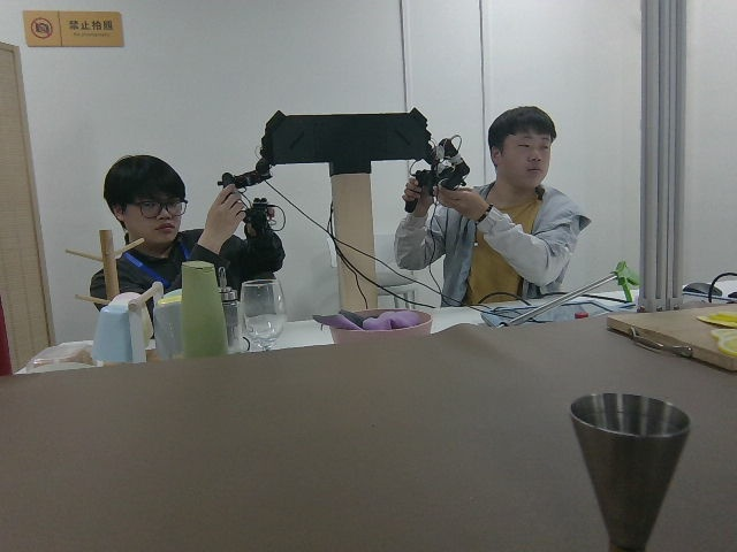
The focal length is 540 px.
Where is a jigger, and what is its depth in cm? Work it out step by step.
Pixel: (630, 436)
Endpoints: (591, 479), (680, 453)
Span in the image = √((680 - 591)² + (479 - 453)²) = 93 px
Real span ≈ 3.6 cm
Distance = focal length · real span / span in the image = 540 · 3.6 / 93 = 20.9 cm
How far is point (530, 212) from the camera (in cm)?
164.7
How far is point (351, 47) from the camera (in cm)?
258.5
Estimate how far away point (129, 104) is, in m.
2.414
